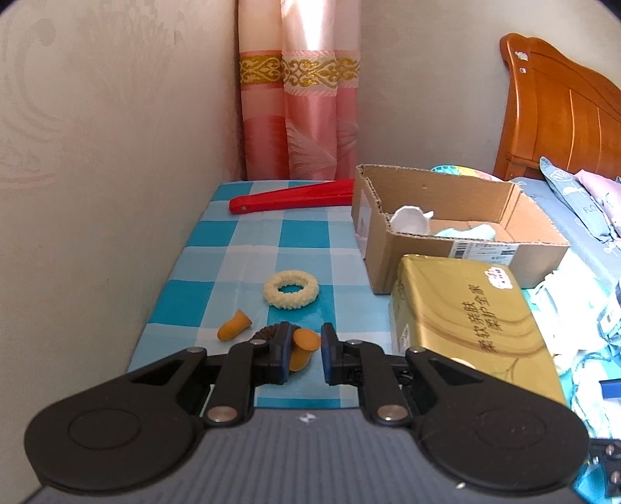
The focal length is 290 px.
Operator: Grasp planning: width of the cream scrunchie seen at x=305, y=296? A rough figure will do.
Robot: 47 millimeters.
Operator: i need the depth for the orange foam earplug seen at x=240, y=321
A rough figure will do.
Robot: 214 millimeters.
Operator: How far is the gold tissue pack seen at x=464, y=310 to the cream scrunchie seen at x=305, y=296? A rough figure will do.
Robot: 128 millimeters.
